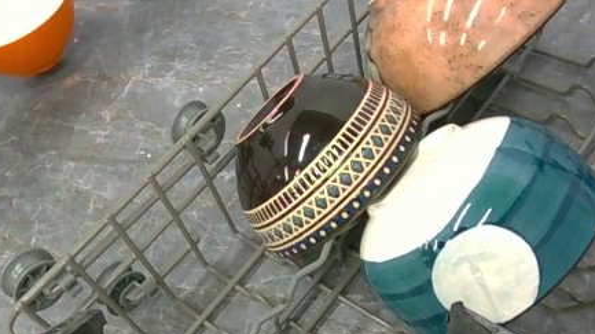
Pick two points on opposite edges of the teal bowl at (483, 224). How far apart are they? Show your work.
Actual size: about 10.1 cm
Edge pixels: (392, 309), (561, 140)
Apparent size = sqrt((561 - 392)^2 + (309 - 140)^2) = 239 px
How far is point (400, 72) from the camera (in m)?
0.324
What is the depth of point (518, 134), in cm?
24.6
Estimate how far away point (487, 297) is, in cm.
23.6
